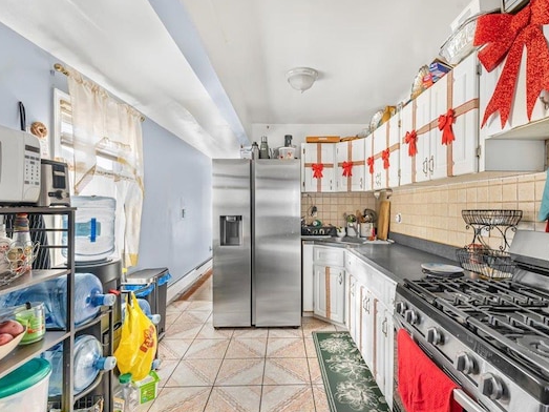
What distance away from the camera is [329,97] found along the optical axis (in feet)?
10.5

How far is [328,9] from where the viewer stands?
175cm

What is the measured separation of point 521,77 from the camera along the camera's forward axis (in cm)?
116

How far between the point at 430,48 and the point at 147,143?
9.60 feet

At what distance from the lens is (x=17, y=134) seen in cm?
123

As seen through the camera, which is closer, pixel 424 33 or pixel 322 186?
pixel 424 33

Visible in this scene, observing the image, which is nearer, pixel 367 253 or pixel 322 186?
pixel 367 253

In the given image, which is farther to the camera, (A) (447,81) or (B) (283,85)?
(B) (283,85)

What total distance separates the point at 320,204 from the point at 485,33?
2.81 meters

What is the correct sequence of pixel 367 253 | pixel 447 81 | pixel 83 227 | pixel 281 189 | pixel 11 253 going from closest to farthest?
pixel 11 253 < pixel 447 81 < pixel 83 227 < pixel 367 253 < pixel 281 189

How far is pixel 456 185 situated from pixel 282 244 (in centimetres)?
176

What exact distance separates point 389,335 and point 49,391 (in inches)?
70.8

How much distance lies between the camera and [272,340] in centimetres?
299

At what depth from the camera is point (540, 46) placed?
104 cm

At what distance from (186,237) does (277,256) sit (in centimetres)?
208

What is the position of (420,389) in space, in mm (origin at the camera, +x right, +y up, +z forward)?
(538, -672, 1088)

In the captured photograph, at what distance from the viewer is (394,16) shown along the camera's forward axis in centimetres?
179

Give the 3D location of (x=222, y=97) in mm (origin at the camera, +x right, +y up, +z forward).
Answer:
(-423, 893, 2527)

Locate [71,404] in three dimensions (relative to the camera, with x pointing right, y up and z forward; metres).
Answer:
(-0.92, -0.90, 1.46)

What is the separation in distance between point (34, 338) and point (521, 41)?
235 cm

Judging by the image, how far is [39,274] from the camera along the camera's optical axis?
4.56 feet

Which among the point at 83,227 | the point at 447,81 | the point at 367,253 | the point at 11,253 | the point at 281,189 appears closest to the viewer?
the point at 11,253

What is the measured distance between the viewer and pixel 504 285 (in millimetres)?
1401
